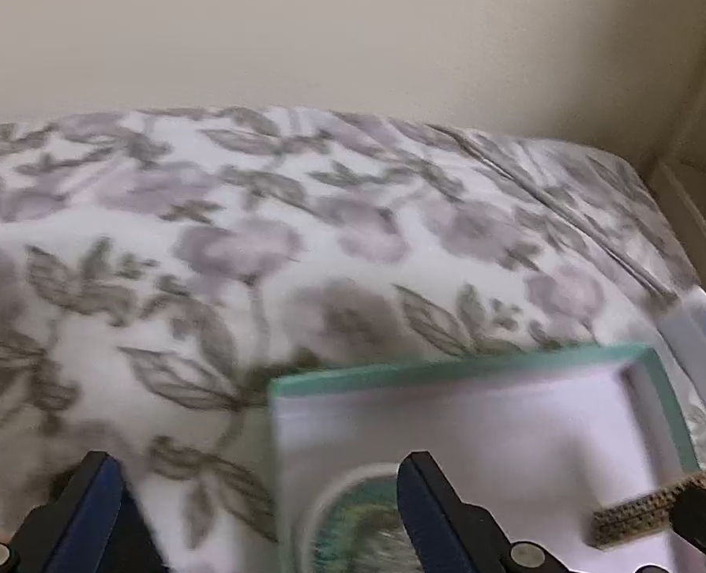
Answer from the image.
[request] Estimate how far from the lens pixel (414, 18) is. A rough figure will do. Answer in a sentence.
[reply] The z-distance from the camera to pixel (414, 18) is 354 mm.
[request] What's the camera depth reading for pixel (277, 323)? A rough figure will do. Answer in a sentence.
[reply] Relative to the camera, pixel (277, 323) sits at a depth of 245 mm.
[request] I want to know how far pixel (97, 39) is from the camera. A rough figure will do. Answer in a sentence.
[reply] Seen from the camera, pixel (97, 39) lies at a depth of 307 mm.
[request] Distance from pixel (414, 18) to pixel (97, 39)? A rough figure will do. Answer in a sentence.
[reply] Pixel (97, 39) and pixel (414, 18) sit about 251 mm from each other.
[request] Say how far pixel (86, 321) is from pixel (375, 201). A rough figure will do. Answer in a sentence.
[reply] distance from pixel (86, 321) to pixel (375, 201) is roughly 194 mm
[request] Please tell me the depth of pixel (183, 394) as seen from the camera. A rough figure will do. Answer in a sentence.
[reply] Pixel (183, 394) appears at a camera distance of 211 mm.
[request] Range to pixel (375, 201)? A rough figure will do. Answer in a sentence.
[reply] Relative to the camera, pixel (375, 201) sits at a depth of 319 mm.
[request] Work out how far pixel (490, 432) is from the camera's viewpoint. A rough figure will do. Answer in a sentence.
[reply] In camera coordinates, pixel (490, 432) has a depth of 229 mm.
